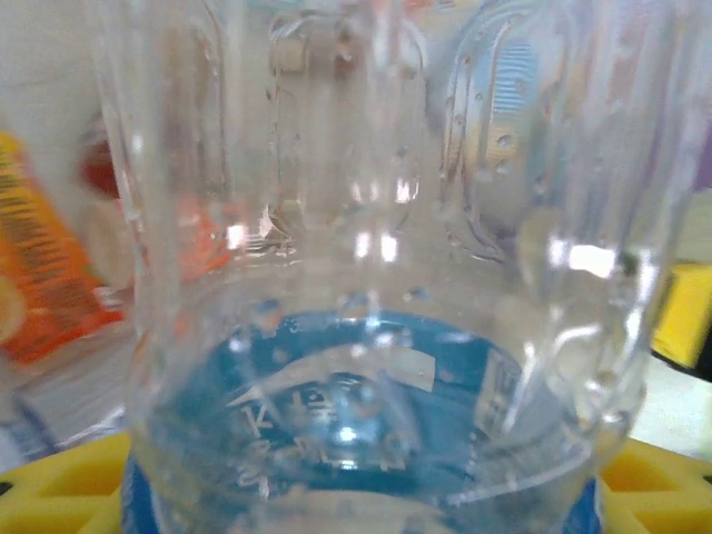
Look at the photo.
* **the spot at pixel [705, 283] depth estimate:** 8.9 in.
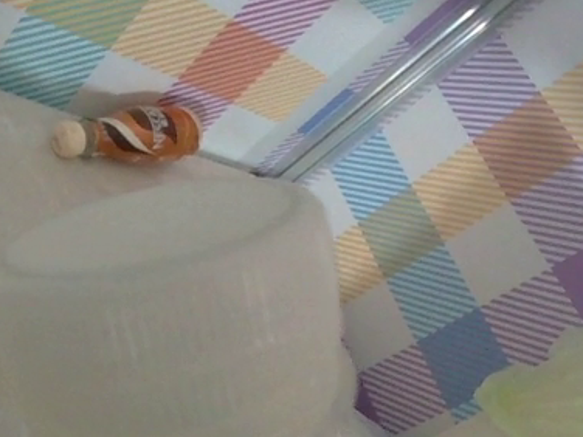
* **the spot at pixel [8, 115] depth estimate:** 21.4 in.
